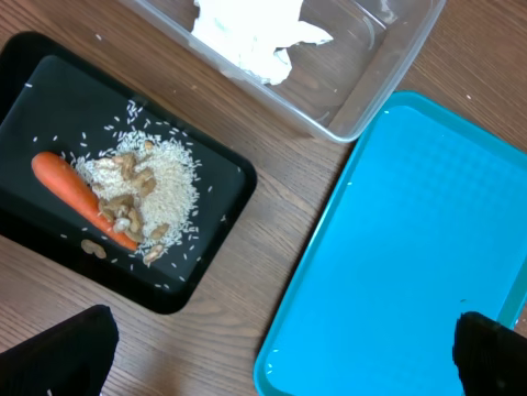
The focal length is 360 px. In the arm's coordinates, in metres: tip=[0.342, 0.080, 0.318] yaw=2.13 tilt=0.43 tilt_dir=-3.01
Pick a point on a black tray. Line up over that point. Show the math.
Black tray: at (45, 98)
Spot straight below the gripper: (234, 210)
Offset right in the picture ≈ -0.197 m
Offset up in the picture ≈ 0.119 m
Picture right, in the arm's axes = (cos(yaw), sin(yaw)) = (cos(2.13), sin(2.13)) = (-0.531, 0.848)
Picture up, in the arm's axes = (-sin(yaw), cos(yaw)) = (-0.848, -0.531)
Move = offset right × picture right + offset up × picture up = -0.197 × (-0.531, 0.848) + 0.119 × (-0.848, -0.531) = (0.004, -0.230) m
Goal = tip + move = (0.342, 0.080) + (0.004, -0.230) = (0.346, -0.150) m
Distance to move = √(0.004² + (-0.230)²) = 0.230 m
Lined up before the move (within 0.02 m)? 0.230 ≥ 0.02, so no
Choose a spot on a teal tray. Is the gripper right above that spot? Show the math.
Teal tray: at (447, 209)
Spot straight below the gripper: (234, 210)
Offset right in the picture ≈ 0.271 m
Offset up in the picture ≈ -0.001 m
Picture right, in the arm's axes = (cos(yaw), sin(yaw)) = (cos(2.13), sin(2.13)) = (-0.531, 0.848)
Picture up, in the arm's axes = (-sin(yaw), cos(yaw)) = (-0.848, -0.531)
Move = offset right × picture right + offset up × picture up = 0.271 × (-0.531, 0.848) + (-0.001) × (-0.848, -0.531) = (-0.143, 0.230) m
Goal = tip + move = (0.342, 0.080) + (-0.143, 0.230) = (0.199, 0.310) m
Distance to move = √((-0.143)² + 0.230²) = 0.271 m
Lined up (within 0.02 m)? 0.271 ≥ 0.02, so no
